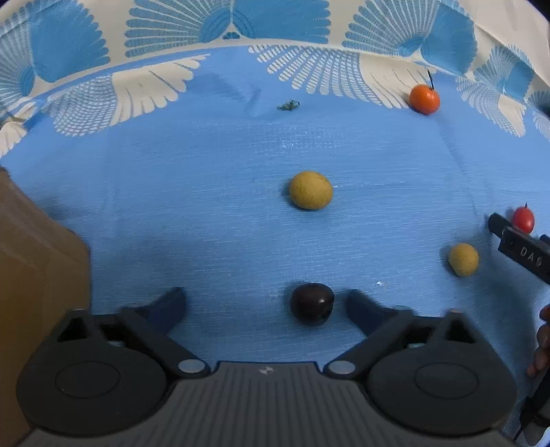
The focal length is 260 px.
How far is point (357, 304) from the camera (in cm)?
12.6
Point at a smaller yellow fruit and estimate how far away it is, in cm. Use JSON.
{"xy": [463, 260], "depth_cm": 15.1}
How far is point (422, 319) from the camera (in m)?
0.08
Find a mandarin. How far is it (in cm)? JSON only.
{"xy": [425, 99], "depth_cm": 21.8}
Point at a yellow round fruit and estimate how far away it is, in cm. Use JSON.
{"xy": [310, 190], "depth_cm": 16.2}
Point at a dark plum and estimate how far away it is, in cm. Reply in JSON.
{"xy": [312, 303], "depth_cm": 13.4}
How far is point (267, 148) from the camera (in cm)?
19.7
